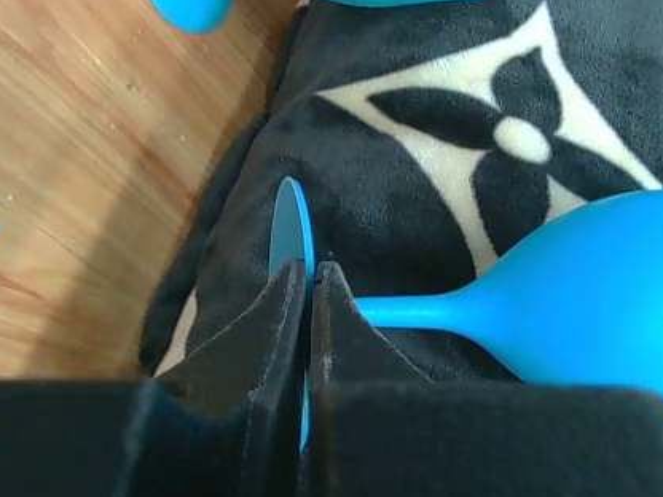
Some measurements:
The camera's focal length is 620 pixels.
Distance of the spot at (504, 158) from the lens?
Approx. 25 centimeters
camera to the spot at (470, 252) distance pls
Approx. 24 centimeters
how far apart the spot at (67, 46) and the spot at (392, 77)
Approx. 15 centimeters
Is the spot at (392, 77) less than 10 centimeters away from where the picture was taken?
No
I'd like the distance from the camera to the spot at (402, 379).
Approx. 8 centimeters
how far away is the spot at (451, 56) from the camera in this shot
Approx. 27 centimeters
